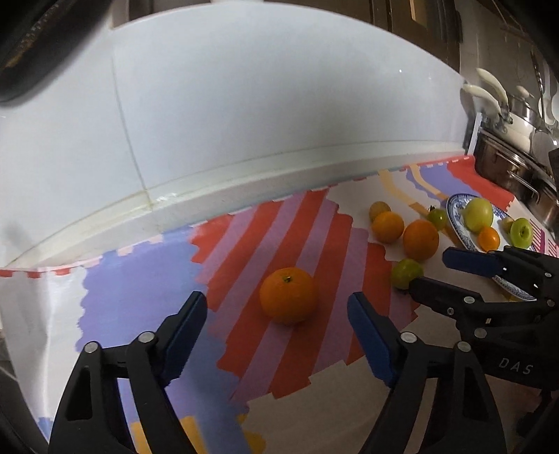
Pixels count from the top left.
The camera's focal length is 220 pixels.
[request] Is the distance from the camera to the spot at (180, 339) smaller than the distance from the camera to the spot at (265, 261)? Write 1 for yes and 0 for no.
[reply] 1
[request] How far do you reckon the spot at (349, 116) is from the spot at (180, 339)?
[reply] 29.0 centimeters
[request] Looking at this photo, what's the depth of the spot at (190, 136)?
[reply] 18.3 centimeters
